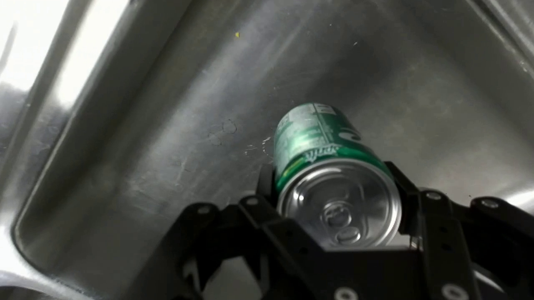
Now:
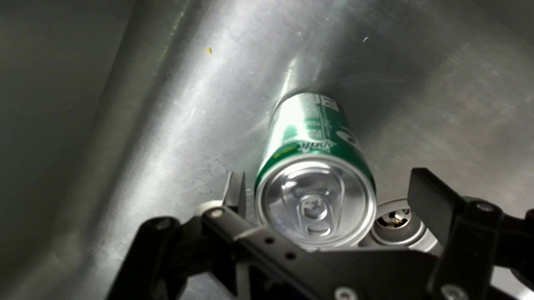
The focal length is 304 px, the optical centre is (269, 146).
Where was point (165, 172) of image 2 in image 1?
[187, 125]
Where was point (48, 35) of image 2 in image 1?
[147, 23]
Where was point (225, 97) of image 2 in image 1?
[244, 72]
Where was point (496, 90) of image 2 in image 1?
[439, 92]
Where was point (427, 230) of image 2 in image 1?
hidden
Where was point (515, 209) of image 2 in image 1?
[441, 178]
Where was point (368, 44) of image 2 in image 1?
[356, 47]
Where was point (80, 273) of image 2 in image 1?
[108, 198]
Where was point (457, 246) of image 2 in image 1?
on the gripper
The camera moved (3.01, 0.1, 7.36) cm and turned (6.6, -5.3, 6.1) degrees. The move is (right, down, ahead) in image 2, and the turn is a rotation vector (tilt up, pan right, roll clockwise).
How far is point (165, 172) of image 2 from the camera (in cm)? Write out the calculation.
In image 1: (187, 125)
Lens distortion: small
Without the rotation = (187, 125) rotated by (-6.6, 5.3, -6.1) degrees = (217, 167)
Disparity in x = 217 − 165 = 52 px
Pixels from centre = 217 − 269 = -52 px
Depth = (focal length × move right − pixels from centre × move ahead) ÷ disparity = (304 × 3.01 − (-52) × 7.36) ÷ 52 = (915.04 − (-382.72)) ÷ 52 = 1297.76 ÷ 52 = 25.0 cm
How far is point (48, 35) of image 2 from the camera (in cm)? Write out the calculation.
In image 1: (147, 23)
Lens distortion: small
Without the rotation = (147, 23) rotated by (-6.6, 5.3, -6.1) degrees = (173, 76)
Disparity in x = 173 − 48 = 125 px
Pixels from centre = 173 − 269 = -96 px
Depth = (focal length × move right − pixels from centre × move ahead) ÷ disparity = (304 × 3.01 − (-96) × 7.36) ÷ 125 = (915.04 − (-706.56)) ÷ 125 = 1621.6 ÷ 125 = 13.0 cm
